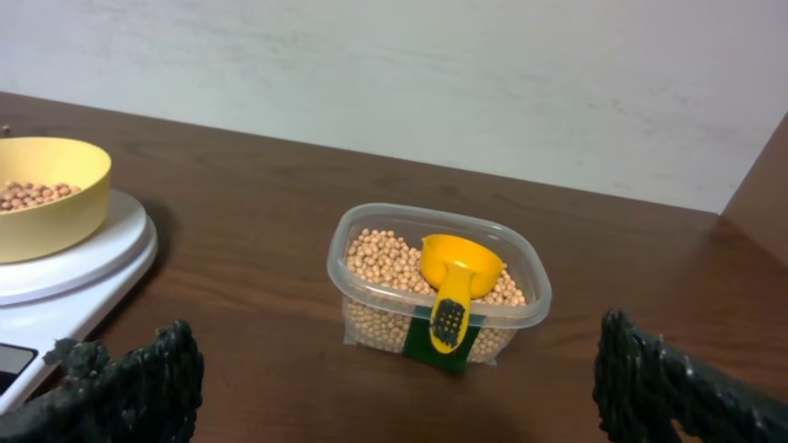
how far is the white scale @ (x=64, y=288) in front of gripper along the direction its pointing
(a) 7.6 centimetres
(b) 14.5 centimetres
(c) 2.1 centimetres
(d) 4.0 centimetres
b
Could you say whether the yellow scoop @ (x=461, y=265) or the bowl @ (x=42, y=160) is closer to the end effector tips?
(a) the yellow scoop
(b) the bowl
a
How far should the hand move laterally to line up with the white scale?
(a) right: 21.6 centimetres
(b) left: 21.6 centimetres
b
